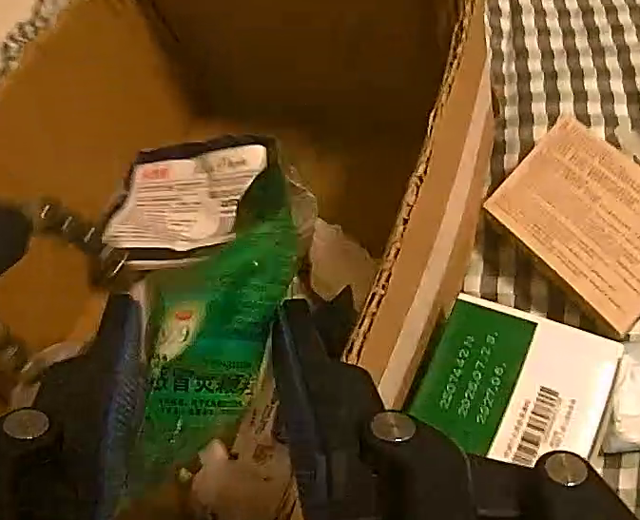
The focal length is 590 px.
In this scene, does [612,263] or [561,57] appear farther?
[561,57]

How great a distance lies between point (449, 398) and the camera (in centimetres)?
20.9

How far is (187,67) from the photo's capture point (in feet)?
1.22

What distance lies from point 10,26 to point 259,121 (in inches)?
15.83

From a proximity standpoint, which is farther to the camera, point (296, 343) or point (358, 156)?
point (358, 156)

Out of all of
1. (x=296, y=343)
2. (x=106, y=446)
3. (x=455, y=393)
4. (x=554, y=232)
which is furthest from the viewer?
(x=554, y=232)

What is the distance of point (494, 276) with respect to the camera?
29.9 cm

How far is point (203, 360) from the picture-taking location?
0.12 metres

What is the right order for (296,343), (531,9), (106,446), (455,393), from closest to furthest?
(106,446)
(296,343)
(455,393)
(531,9)

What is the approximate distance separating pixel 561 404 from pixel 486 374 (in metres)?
0.03

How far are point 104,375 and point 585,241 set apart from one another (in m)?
0.24

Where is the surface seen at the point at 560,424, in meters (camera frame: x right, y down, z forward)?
(0.089, 0.061, 0.197)

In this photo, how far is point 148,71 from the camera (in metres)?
0.35

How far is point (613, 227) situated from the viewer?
26.2 cm

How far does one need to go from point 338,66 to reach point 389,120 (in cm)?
4.3

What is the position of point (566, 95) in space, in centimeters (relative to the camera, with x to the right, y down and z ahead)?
(15.5, -9.3, 33.0)

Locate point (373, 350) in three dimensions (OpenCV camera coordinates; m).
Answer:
(0.016, 0.027, 0.172)

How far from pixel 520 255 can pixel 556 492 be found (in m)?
0.24

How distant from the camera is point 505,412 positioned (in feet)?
0.66

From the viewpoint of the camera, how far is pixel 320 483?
0.08m

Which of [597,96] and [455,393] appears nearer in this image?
[455,393]

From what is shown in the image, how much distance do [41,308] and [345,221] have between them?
180mm

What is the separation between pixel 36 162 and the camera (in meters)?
0.30
